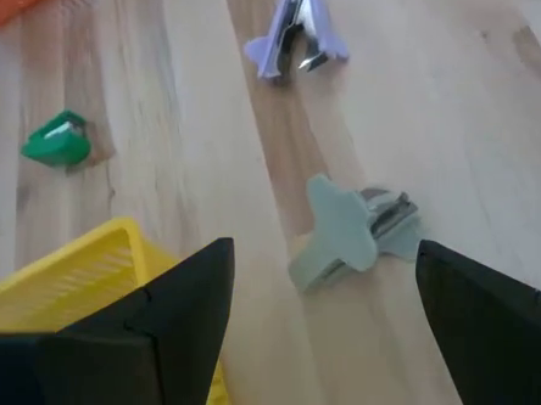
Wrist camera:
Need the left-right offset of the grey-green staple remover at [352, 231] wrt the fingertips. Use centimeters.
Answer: 1.0 cm right
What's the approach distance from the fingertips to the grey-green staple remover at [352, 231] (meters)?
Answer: 0.020 m
